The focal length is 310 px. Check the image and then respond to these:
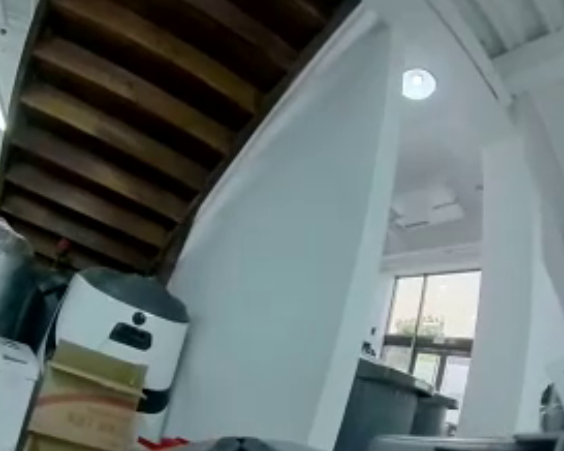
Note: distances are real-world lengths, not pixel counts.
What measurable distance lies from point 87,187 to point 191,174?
2.345 ft

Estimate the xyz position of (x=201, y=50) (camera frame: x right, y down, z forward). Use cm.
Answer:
(-38.3, -90.3, 150.3)

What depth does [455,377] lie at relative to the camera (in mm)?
5542

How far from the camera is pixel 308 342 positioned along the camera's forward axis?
787 mm

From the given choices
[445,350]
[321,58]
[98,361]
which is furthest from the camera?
[445,350]

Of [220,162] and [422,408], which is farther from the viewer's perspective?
[220,162]

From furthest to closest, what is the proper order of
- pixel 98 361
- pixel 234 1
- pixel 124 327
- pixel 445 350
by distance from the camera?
pixel 445 350 > pixel 234 1 > pixel 124 327 > pixel 98 361

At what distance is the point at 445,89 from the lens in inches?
58.68

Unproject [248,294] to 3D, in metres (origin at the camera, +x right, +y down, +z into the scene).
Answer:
(-0.126, 0.267, 1.178)

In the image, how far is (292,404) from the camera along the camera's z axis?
707 mm

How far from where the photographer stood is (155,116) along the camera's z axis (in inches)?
61.84

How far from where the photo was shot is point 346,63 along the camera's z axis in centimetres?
152.3

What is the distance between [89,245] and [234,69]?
1.506m

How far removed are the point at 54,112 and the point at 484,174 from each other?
231.7cm

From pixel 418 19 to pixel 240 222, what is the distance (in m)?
1.246

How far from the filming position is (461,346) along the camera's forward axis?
19.107ft

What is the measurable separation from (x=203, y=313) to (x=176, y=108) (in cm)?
108.4

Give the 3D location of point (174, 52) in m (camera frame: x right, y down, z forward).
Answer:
(-0.493, -0.857, 1.412)

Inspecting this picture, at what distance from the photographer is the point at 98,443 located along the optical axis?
685 millimetres

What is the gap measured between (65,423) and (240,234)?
1.111 meters

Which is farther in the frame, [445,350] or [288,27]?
[445,350]

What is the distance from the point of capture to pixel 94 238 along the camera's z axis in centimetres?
196.7
